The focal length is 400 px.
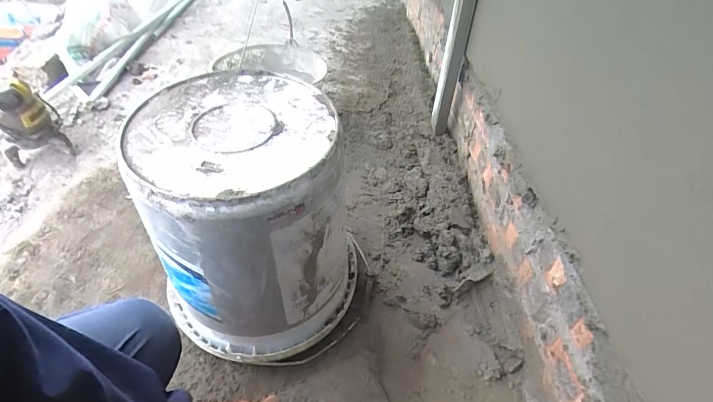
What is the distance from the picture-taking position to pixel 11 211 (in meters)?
0.85

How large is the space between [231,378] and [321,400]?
0.15m

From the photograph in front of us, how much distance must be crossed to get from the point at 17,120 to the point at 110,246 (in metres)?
0.38

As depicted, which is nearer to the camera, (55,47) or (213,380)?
(213,380)

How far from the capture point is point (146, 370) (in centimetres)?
42.5

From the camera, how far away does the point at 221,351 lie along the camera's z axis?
0.61 m

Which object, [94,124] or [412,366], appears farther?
[94,124]

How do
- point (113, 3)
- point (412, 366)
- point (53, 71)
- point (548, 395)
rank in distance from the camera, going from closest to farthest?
point (548, 395), point (412, 366), point (53, 71), point (113, 3)

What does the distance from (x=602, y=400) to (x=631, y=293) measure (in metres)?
0.12

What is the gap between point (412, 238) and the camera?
31.81 inches

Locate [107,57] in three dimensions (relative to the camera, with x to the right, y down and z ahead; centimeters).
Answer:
(-79.5, -45.5, 127.5)

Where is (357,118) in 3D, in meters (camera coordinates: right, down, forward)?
(0.003, -0.225, 1.096)

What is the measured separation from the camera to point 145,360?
43.6 cm

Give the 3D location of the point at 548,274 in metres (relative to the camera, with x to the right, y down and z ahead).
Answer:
(0.267, 0.102, 0.555)

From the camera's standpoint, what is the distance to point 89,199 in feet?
2.91

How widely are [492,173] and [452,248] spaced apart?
0.522ft

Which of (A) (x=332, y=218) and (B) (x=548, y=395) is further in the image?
(B) (x=548, y=395)

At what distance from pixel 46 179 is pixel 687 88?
1215mm

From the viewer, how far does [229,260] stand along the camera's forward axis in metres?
0.46

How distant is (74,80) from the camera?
4.000 ft

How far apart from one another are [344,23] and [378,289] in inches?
45.94

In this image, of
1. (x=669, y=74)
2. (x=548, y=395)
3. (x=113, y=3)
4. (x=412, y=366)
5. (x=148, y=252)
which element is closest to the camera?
(x=669, y=74)

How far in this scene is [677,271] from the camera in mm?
445
